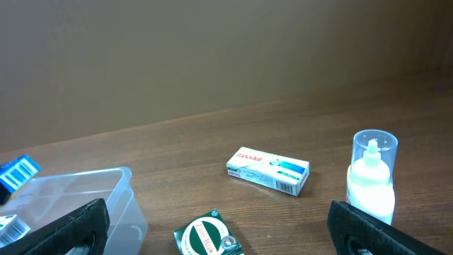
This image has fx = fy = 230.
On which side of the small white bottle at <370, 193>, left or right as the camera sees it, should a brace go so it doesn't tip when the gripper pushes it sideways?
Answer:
Right.
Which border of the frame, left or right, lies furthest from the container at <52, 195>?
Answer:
Right.
